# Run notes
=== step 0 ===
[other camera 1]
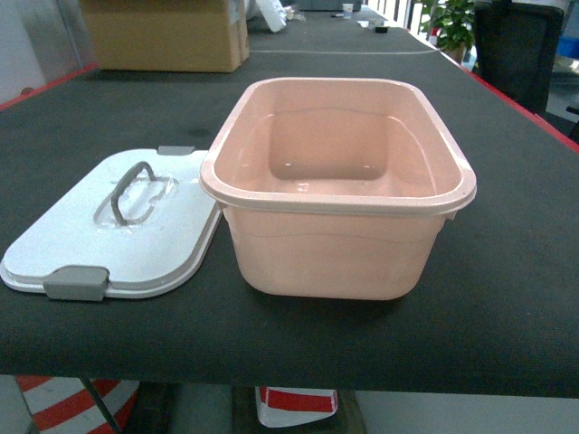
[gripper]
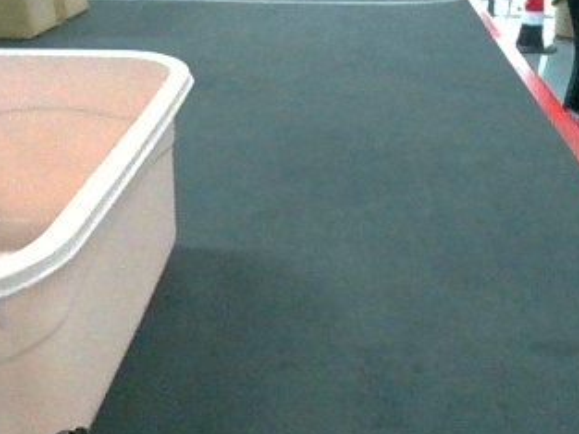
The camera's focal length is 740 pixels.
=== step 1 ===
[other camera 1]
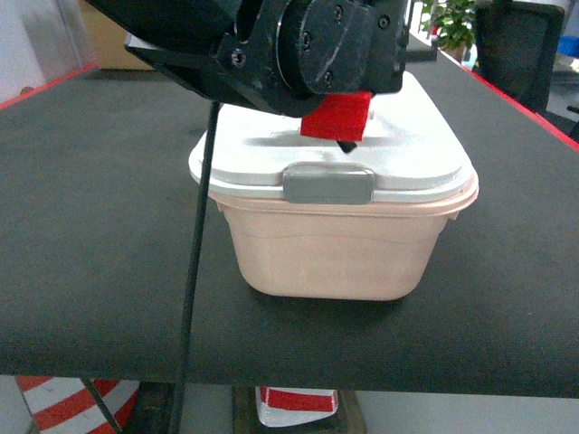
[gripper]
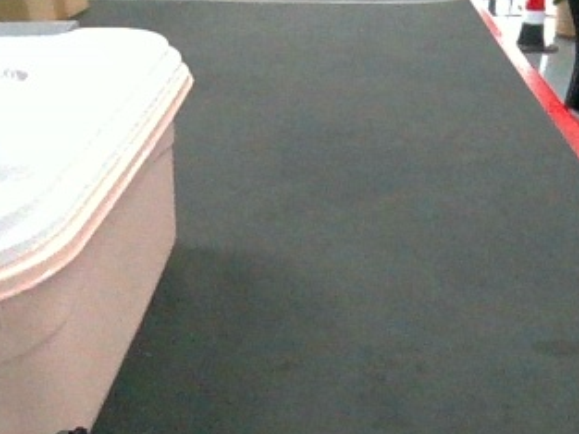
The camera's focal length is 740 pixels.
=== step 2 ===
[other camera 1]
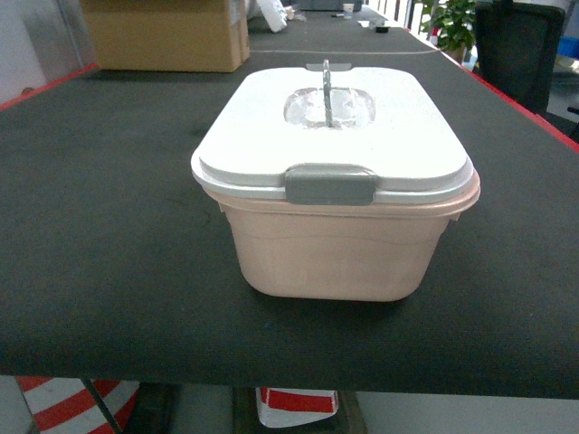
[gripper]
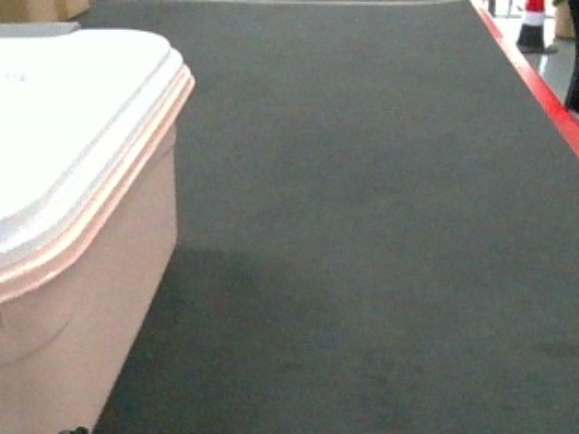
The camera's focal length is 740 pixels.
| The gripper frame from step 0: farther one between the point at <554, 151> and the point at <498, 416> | The point at <554, 151>. |
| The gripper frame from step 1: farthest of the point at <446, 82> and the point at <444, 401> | The point at <446, 82>. |
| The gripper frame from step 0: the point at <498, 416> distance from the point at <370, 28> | 39 in. |
